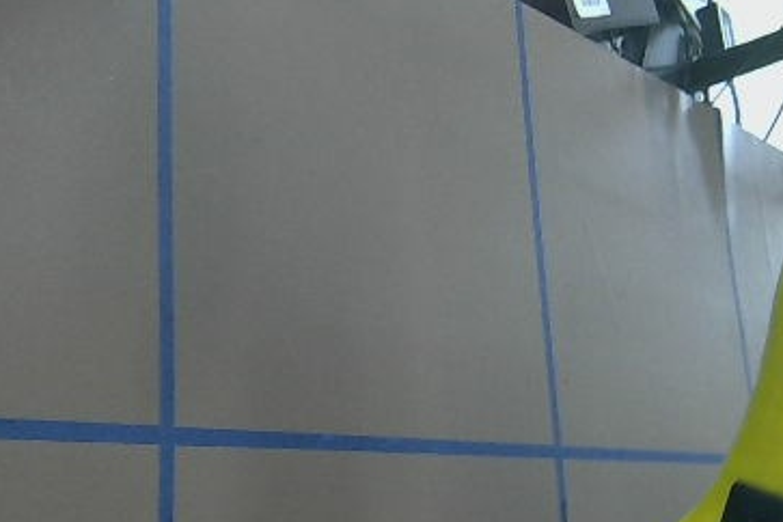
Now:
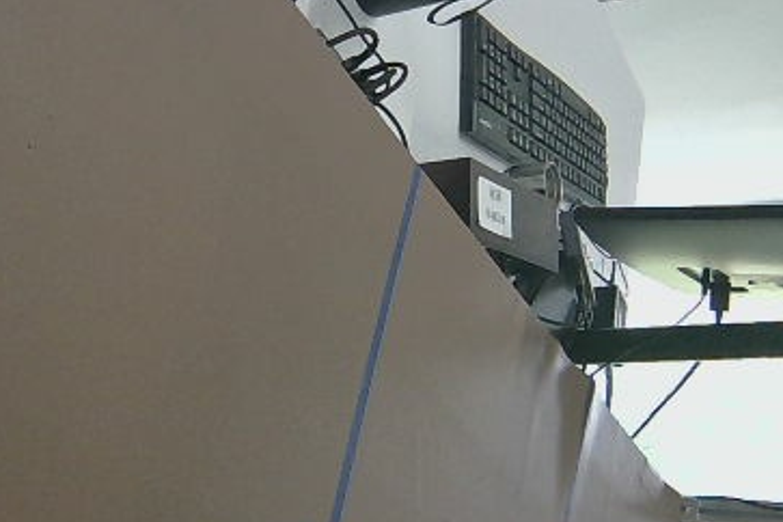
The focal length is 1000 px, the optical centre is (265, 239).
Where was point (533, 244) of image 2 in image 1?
[630, 7]
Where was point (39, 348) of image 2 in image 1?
[315, 275]
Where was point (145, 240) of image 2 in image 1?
[349, 167]
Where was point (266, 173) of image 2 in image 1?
[409, 73]
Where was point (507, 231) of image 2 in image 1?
[604, 9]
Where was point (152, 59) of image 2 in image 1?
[304, 31]
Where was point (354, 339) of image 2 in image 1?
[515, 167]
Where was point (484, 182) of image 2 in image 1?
out of view
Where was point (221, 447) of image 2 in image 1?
[450, 290]
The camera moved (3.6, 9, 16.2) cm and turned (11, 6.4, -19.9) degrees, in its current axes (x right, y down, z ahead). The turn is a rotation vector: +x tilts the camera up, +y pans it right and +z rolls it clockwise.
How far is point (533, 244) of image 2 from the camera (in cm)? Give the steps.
Match in image 1: (630, 7)
Lens distortion: small
Without the rotation = (630, 7) rotated by (-11, -6.4, 19.9) degrees = (527, 316)
Disparity in y = 316 - 244 = 72 px
Pixels from centre = 316 - 239 = 77 px
Depth = (focal length * move down - pixels from centre * move ahead) / disparity = (1000 * 9 - 77 * 16.2) / 72 = (9000 - 1247.4) / 72 = 7752.6 / 72 = 107.7 cm
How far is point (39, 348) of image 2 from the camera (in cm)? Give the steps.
Match in image 1: (315, 275)
Lens distortion: small
Without the rotation = (315, 275) rotated by (-11, -6.4, 19.9) degrees = (155, 463)
Disparity in x = 155 - 39 = 116 px
Pixels from centre = 155 - 265 = -110 px
Depth = (focal length * move right - pixels from centre * move ahead) / disparity = (1000 * 3.6 - (-110) * 16.2) / 116 = (3600 - (-1782)) / 116 = 5382 / 116 = 46.4 cm
